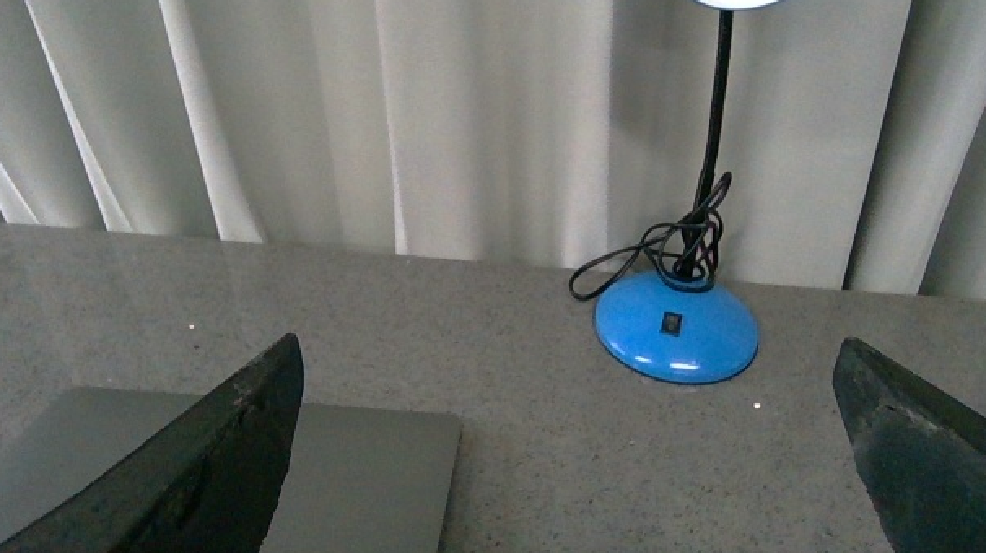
how much to move the arm left or right and up or down so it lines up with the laptop at pixel (360,516)
(Unit: meters)
0.097 m to the left, then 0.292 m down.
What's the along-axis gap between the gripper tips and the laptop at pixel (360,516) (meters)?
0.171 m.
